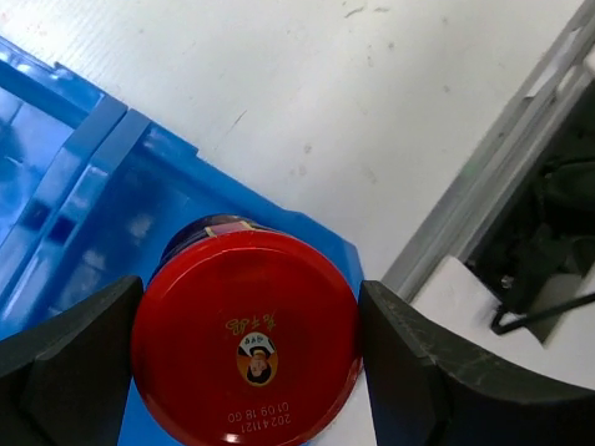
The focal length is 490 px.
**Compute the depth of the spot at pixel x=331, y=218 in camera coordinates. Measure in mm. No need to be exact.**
353

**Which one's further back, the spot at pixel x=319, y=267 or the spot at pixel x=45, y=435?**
spot at pixel x=319, y=267

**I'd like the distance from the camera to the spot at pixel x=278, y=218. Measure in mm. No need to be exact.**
283

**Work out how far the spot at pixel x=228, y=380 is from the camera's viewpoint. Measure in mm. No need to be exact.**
126

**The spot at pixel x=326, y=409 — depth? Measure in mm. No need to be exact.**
133

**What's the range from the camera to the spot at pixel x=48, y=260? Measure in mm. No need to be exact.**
189

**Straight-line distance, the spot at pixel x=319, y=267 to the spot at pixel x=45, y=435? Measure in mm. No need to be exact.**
76

